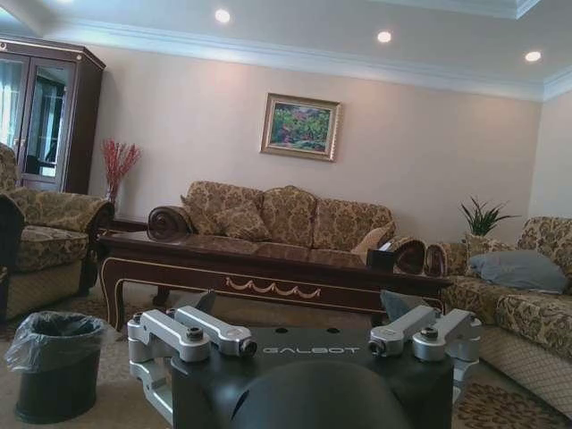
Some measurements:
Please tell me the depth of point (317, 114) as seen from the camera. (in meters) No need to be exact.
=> The camera is 3.76 meters from point (317, 114).
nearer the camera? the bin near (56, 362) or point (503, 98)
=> The bin near (56, 362) is nearer.
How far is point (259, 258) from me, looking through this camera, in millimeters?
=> Depth: 1654 millimeters.
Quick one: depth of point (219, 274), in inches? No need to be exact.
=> Approximately 66 inches.
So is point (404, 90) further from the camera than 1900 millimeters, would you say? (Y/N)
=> Y
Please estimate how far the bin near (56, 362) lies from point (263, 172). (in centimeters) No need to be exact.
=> Straight line: 292 centimeters.
